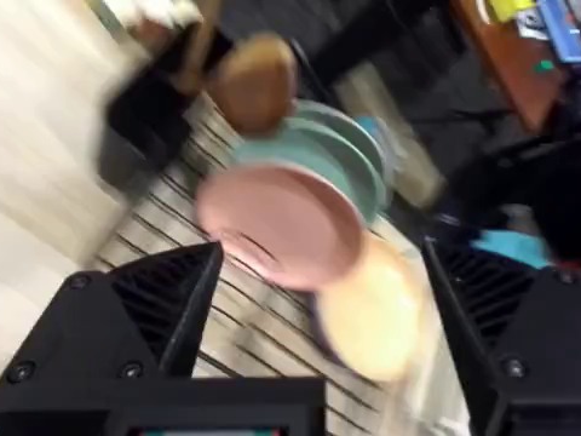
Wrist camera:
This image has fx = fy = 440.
Prompt: Which is closer: the pink plate, the point at (229, 69)?
Response: point at (229, 69)

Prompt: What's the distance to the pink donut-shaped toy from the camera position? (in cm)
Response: pink donut-shaped toy not visible

Prompt: Could you check if the point at (504, 85) is closer to the camera than 300 centimetres? Answer yes or no.
Response: yes

Prompt: Along the viewing direction, how far away is the point at (286, 33)? (in cm)
Response: 191.9

